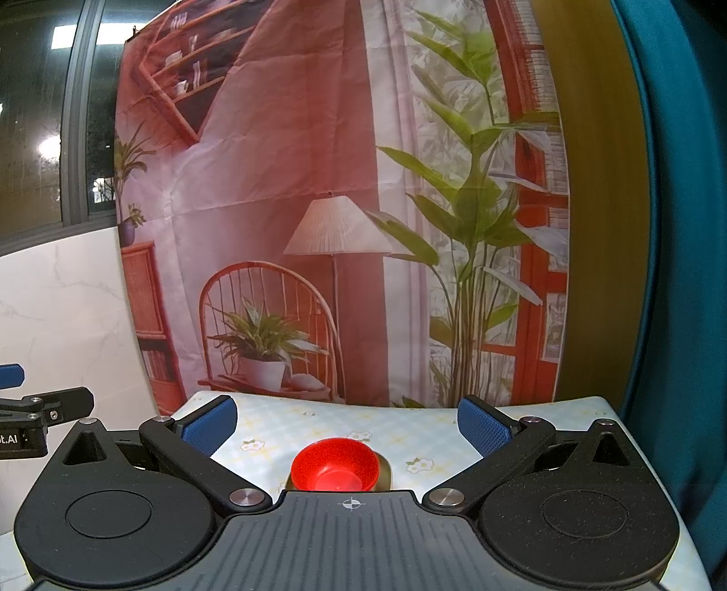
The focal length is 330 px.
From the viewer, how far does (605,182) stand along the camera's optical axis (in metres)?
0.498

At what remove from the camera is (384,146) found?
61.9cm

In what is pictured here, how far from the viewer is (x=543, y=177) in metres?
0.540

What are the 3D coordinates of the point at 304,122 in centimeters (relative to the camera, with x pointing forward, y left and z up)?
(64.9, 9.3, 42.3)

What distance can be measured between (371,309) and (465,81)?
0.531 metres

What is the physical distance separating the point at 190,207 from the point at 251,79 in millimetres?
367

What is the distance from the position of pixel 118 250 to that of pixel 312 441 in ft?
3.200

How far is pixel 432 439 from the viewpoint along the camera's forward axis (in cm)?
57.1

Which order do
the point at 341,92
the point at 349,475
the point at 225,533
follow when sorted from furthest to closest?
1. the point at 341,92
2. the point at 349,475
3. the point at 225,533

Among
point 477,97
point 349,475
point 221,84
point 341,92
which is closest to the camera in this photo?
point 349,475

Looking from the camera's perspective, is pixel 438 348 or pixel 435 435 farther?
pixel 438 348

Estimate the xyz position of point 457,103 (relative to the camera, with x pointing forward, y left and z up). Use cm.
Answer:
(54.8, -21.9, 41.8)

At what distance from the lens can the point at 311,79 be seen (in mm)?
614

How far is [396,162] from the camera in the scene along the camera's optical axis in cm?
62.2

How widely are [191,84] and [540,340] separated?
1079 mm

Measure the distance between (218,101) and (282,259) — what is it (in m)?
0.456

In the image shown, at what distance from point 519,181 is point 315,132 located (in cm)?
43.2

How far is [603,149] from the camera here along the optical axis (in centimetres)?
47.7

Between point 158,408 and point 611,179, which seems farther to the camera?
point 158,408

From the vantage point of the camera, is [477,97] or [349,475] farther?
[477,97]

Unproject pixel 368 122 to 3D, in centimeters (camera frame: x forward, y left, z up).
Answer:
(61.2, -4.5, 39.5)

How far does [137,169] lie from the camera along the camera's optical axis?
81.7 centimetres

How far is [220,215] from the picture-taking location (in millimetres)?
775
